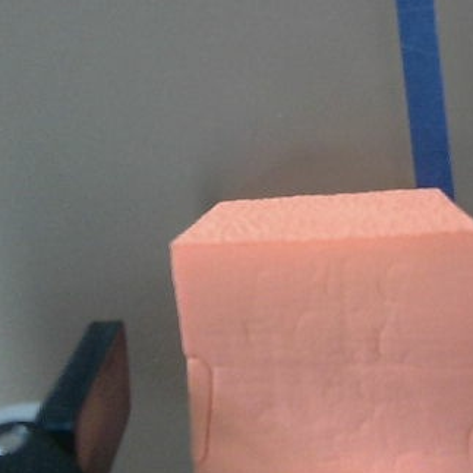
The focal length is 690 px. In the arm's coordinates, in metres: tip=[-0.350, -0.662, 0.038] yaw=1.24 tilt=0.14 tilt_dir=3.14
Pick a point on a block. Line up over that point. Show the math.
Block: pixel (333, 311)
Where the gripper would land: (330, 339)
Gap right in the image ≈ 0.001 m
Gap up in the image ≈ 0.014 m
Image right, in the arm's axes = (cos(yaw), sin(yaw)) = (cos(1.24), sin(1.24)) = (0.325, 0.946)
Image up, in the arm's axes = (-sin(yaw), cos(yaw)) = (-0.946, 0.325)
Move = gap right × image right + gap up × image up = 0.001 × (0.325, 0.946) + 0.014 × (-0.946, 0.325) = (-0.013, 0.005) m
New position = tip + move = (-0.350, -0.662) + (-0.013, 0.005) = (-0.363, -0.657) m
Distance to move = √((-0.013)² + 0.005²) = 0.014 m
Lined up already (within 0.02 m)? 0.014 < 0.02, so yes
